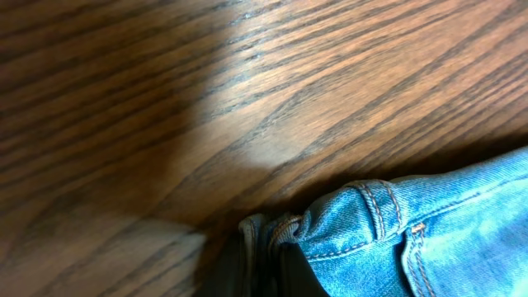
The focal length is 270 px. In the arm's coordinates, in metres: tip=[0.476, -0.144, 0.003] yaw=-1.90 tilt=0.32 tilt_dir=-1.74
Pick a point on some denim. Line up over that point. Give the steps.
Denim: at (417, 235)
Where the gripper would land: (262, 244)
Error right in the image ≈ 0.066 m
Error up in the image ≈ -0.007 m, after correcting for the viewing angle (in raw pixels, the point is above the landing spot)
Image right, in the arm's axes = (cos(yaw), sin(yaw)) = (cos(-1.90), sin(-1.90)) = (-0.323, -0.946)
Image up, in the arm's axes = (-sin(yaw), cos(yaw)) = (0.946, -0.323)
Move = error right × image right + error up × image up = 0.066 × (-0.323, -0.946) + (-0.007) × (0.946, -0.323) = (-0.028, -0.060) m
New position = tip + move = (0.476, -0.144) + (-0.028, -0.060) = (0.448, -0.204) m
Length of the move = √((-0.028)² + (-0.060)²) = 0.066 m
Already lined up (within 0.02 m)? 0.066 ≥ 0.02, so no
